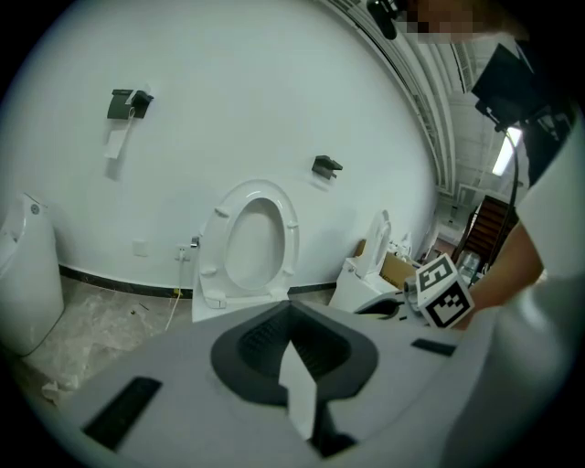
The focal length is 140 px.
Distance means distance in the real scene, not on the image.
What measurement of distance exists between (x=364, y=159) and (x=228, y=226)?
47.77 inches

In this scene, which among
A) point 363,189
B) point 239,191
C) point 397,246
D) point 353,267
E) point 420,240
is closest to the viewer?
point 239,191

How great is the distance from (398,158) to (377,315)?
1.882m

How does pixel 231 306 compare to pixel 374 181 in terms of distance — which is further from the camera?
pixel 374 181

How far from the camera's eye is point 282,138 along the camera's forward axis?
27.21 inches

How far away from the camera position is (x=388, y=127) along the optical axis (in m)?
1.049

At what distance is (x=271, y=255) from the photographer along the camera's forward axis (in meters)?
0.543

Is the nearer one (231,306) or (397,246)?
(231,306)

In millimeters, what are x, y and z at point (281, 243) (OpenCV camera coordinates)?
(-43, 36, 519)

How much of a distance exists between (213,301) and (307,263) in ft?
2.857

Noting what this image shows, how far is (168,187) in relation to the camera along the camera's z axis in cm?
51.8

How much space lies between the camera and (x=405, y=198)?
171.9 centimetres

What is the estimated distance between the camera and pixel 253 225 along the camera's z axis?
495mm

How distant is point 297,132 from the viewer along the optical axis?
71.0cm

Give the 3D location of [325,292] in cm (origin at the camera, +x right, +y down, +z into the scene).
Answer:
(36.1, 62.8, 140.6)

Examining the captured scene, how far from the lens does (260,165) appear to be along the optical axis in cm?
70.2

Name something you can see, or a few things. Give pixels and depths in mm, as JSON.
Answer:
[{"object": "raised seat", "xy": [256, 242], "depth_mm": 511}]

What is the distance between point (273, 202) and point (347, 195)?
33.40 inches
